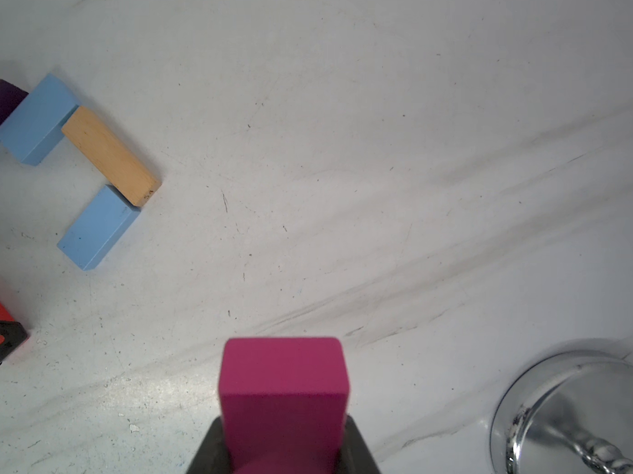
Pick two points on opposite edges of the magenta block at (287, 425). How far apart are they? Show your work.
True size ≈ 2.7 cm
Edges: (223, 427), (343, 425)
Size in the image = √((343 - 223)² + (427 - 425)²) = 120 px
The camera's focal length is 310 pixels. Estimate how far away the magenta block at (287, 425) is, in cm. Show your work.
Depth = focal length · true size / size in the image = 310 · 2.7 / 120 = 7.0 cm
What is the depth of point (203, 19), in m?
0.236
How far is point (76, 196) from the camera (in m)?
0.248
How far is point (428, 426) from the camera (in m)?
0.269
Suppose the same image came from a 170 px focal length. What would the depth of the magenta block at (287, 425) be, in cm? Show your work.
Depth = focal length · true size / size in the image = 170 · 2.7 / 120 = 3.8 cm
